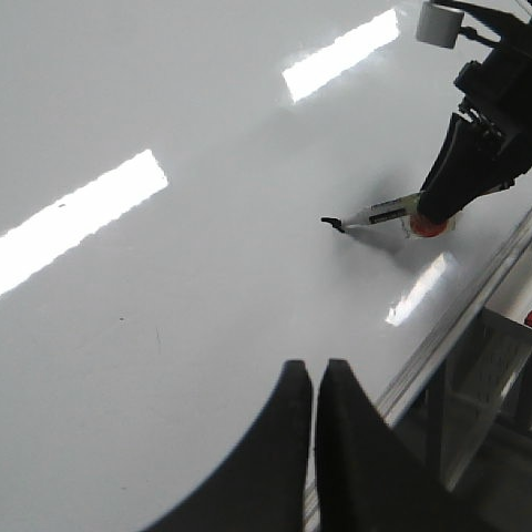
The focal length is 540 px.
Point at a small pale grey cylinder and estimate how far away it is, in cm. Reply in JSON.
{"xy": [441, 23], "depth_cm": 33.2}
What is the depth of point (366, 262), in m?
0.424
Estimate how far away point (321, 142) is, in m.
0.461
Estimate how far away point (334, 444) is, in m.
0.083
